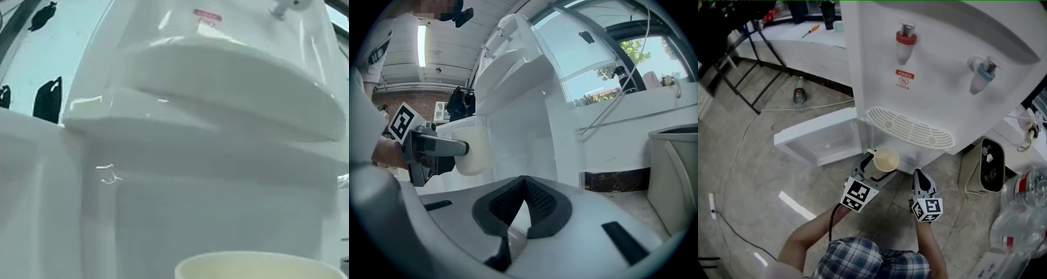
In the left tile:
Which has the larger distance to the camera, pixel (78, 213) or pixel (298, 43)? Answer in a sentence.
In terms of distance to the camera, between pixel (78, 213) and pixel (298, 43) the larger belongs to pixel (298, 43).
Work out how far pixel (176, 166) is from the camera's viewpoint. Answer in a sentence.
The range from the camera to pixel (176, 166) is 0.182 metres.
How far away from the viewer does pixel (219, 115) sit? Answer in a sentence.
From where the picture was taken, pixel (219, 115) is about 0.147 metres away.
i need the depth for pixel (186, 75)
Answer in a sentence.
From where the picture was taken, pixel (186, 75) is about 0.141 metres away.
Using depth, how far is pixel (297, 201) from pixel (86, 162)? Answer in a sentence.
The 3D distance between pixel (297, 201) and pixel (86, 162) comes to 0.210 metres.
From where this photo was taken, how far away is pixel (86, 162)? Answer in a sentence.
The distance between the lens and pixel (86, 162) is 0.161 metres.
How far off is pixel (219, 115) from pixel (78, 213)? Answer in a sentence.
Between pixel (78, 213) and pixel (219, 115), the distance is 0.123 metres.
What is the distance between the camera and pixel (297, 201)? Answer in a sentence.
Measured from the camera, pixel (297, 201) is 0.185 metres away.
